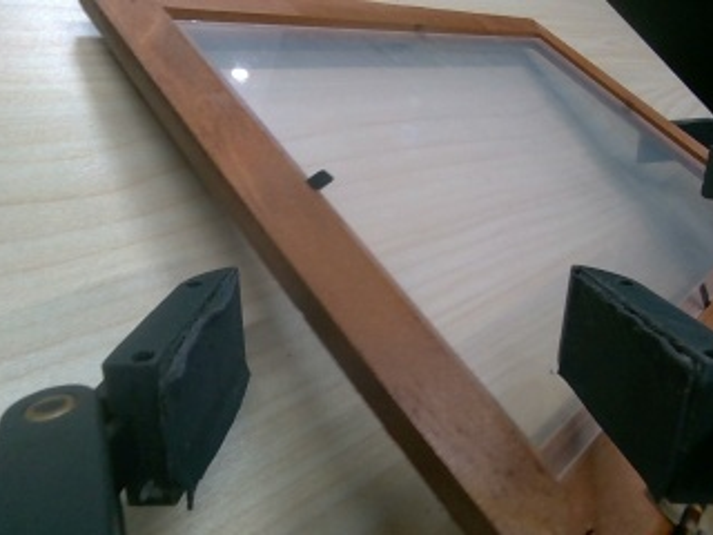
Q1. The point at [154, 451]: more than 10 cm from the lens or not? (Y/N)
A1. N

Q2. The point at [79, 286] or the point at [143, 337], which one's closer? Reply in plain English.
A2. It looks like the point at [143, 337] is nearer.

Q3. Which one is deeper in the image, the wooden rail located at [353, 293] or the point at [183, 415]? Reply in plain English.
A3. the wooden rail located at [353, 293]

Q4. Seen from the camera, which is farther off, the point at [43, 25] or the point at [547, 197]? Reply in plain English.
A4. The point at [547, 197] is more distant.

